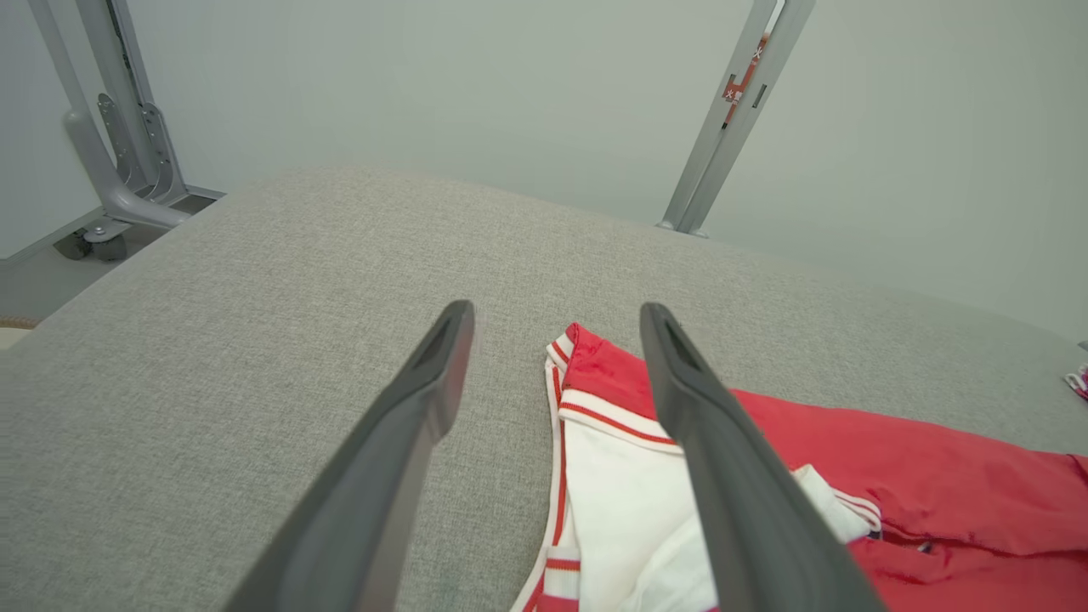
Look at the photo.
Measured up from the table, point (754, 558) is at 0.153 meters.
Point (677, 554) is 0.018 meters above the table.
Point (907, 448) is 0.021 meters above the table.
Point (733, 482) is 0.153 meters above the table.
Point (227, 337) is 0.000 meters above the table.
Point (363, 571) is 0.143 meters above the table.
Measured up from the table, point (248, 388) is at 0.000 meters.
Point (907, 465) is 0.021 meters above the table.
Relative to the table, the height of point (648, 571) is 0.019 meters.
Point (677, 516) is 0.015 meters above the table.
